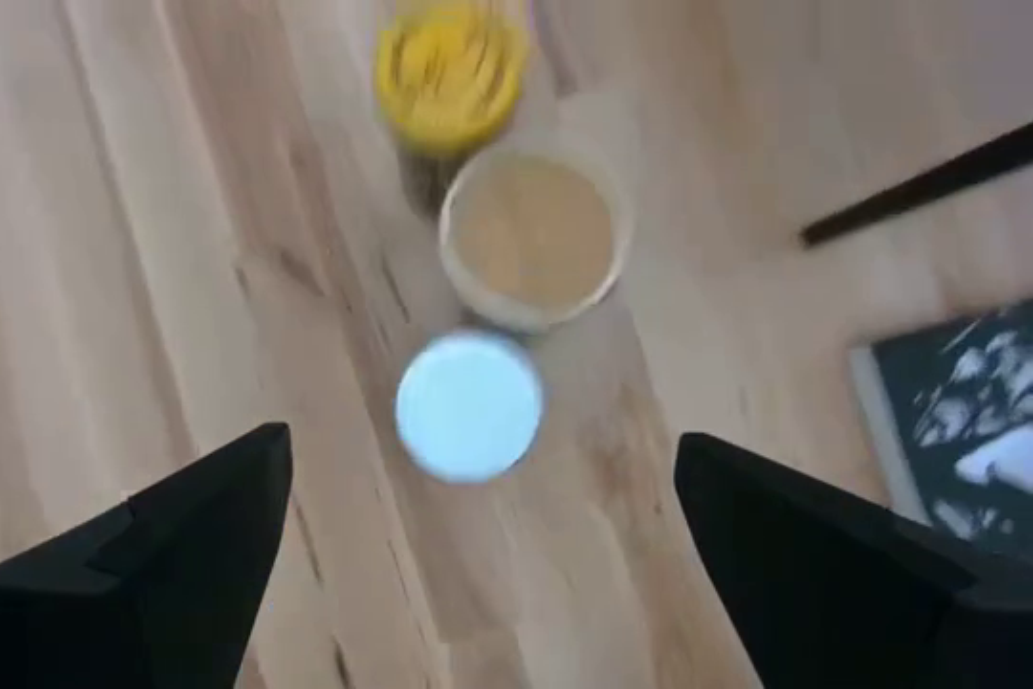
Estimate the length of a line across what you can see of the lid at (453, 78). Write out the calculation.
Physical size: about 4.6 cm
Opposite edges: (375, 78), (521, 78)
Size in the image = 521 - 375 = 146 px
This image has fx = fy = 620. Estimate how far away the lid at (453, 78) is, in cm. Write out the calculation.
Distance = focal length * physical size / size in the image = 620 * 4.6 / 146 = 19.5 cm
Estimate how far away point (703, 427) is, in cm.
29.3
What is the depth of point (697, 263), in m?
0.296
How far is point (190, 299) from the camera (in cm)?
30.9
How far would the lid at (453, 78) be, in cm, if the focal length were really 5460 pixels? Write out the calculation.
Distance = focal length * physical size / size in the image = 5460 * 4.6 / 146 = 172.0 cm
